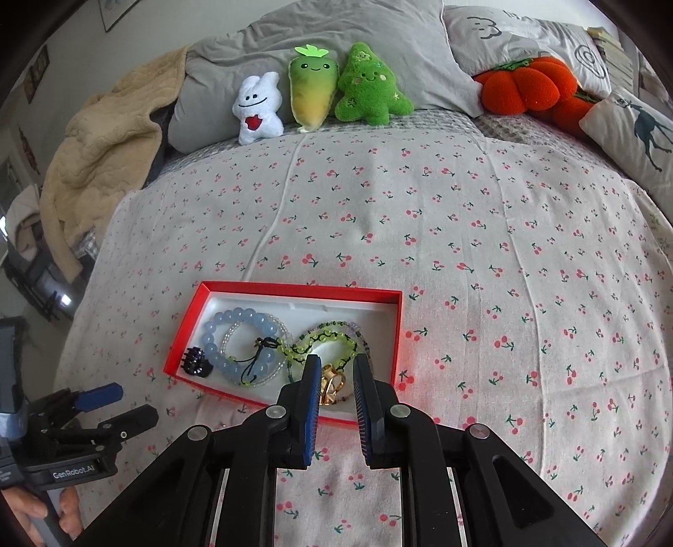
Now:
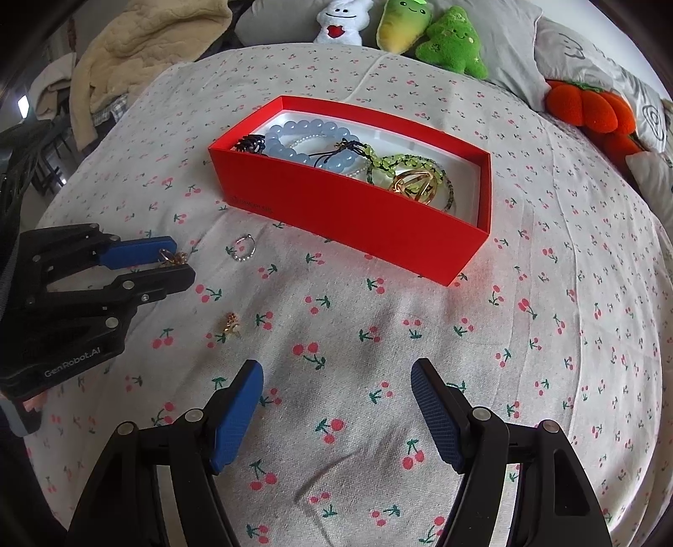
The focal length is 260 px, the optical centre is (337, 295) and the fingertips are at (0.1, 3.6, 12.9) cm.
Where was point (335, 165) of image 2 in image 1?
[259, 369]
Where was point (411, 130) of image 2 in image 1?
[320, 291]
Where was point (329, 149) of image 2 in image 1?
[251, 351]
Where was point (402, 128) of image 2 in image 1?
[312, 291]
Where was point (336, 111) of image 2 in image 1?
[251, 288]
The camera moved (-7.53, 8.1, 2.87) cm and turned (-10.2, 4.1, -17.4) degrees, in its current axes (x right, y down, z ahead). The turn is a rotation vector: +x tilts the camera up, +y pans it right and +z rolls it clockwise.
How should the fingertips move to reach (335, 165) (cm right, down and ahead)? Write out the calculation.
Same point in image 1: (259, 369)
Lens distortion: too large to triangulate
Depth ≈ 14.6 cm
Right of the camera ≈ -0.2 cm
Down from the camera ≈ -8.1 cm
Offset = (right, down, depth) - fingertips = (-0.2, -8.1, 14.6) - (0.1, 3.6, 12.9) = (-0.3, -11.7, 1.7) cm
If I closed now, would that point be between the fingertips? no
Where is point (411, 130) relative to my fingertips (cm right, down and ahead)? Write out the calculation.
Same point in image 1: (320, 291)
Lens distortion: too large to triangulate
Depth ≈ 15.8 cm
Right of the camera ≈ 5.4 cm
Down from the camera ≈ -12.2 cm
Offset = (right, down, depth) - fingertips = (5.4, -12.2, 15.8) - (0.1, 3.6, 12.9) = (5.3, -15.8, 2.9) cm
If I closed now, would that point be between the fingertips? no
